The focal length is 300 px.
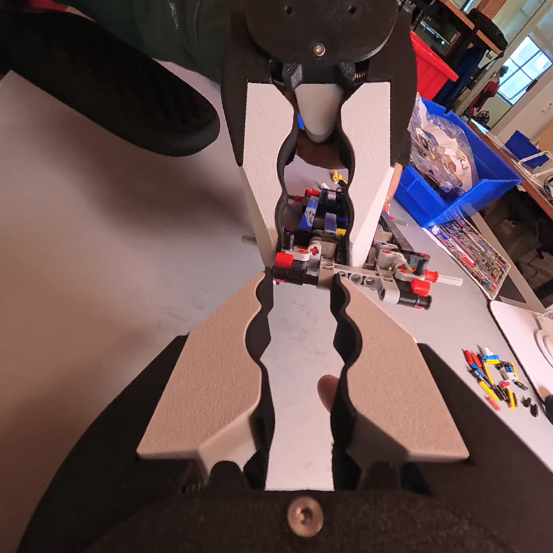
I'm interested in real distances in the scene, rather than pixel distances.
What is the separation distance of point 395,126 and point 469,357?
26.6 centimetres

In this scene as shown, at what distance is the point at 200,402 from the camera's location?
7.3cm

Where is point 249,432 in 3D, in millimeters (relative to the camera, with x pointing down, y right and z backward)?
(36, -6, -67)

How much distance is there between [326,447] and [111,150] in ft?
0.924

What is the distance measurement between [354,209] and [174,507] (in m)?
0.142

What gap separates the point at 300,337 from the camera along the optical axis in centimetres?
23.1

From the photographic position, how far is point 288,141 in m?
0.165

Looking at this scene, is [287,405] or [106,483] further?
[287,405]

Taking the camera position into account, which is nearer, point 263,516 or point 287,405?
point 263,516

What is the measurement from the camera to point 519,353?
0.355m

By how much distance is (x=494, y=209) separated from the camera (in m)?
1.893

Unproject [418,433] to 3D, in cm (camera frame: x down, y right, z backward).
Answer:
(3.4, 3.1, -6.0)

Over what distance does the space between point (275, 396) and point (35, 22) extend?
369 millimetres

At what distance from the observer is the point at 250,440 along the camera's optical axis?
6.8 cm

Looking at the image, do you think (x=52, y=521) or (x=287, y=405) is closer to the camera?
(x=52, y=521)

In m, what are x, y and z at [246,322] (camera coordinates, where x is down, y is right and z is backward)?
(0.015, -0.009, -0.100)

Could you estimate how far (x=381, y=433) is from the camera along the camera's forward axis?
0.061 metres

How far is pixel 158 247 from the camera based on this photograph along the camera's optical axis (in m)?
0.230

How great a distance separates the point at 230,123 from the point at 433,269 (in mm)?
337

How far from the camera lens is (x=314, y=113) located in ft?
0.609

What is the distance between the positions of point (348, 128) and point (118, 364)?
0.566ft
